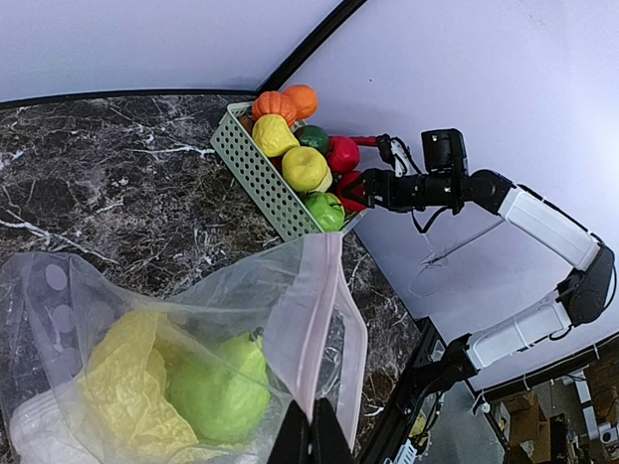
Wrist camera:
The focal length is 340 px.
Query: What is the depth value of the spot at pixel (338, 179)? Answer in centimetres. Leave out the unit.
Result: 65.7
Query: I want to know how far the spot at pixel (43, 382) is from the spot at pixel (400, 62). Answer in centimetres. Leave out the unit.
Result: 82.6
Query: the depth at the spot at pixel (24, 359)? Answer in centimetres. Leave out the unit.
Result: 23.4
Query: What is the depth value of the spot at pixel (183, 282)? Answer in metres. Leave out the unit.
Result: 0.417
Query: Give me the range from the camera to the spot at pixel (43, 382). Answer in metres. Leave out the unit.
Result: 0.237
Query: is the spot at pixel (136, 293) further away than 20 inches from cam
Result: No.
